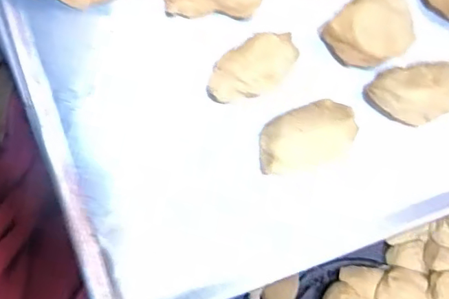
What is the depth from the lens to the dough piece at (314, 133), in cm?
33.1
